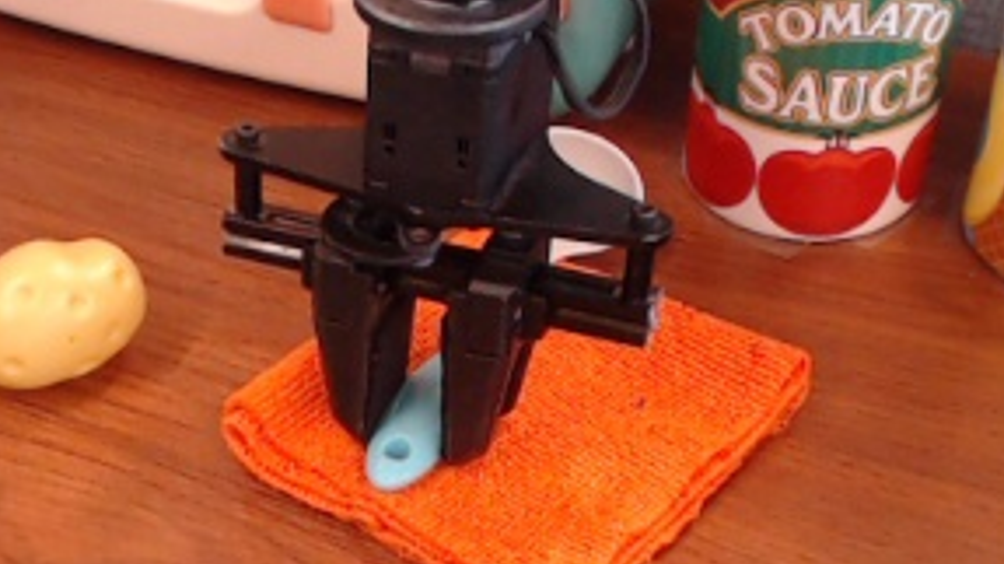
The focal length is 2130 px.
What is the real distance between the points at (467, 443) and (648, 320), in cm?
5.2
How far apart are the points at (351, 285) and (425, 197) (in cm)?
2.8
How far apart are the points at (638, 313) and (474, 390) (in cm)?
4.1
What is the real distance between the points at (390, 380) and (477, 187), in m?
0.068
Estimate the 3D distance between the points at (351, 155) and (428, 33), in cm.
5.3
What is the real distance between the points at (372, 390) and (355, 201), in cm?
4.4
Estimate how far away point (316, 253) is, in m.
0.471
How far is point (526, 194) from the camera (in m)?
0.458
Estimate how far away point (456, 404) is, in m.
0.481
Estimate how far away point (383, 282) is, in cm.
47.2
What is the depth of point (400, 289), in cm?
47.9
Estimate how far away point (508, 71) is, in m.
0.440
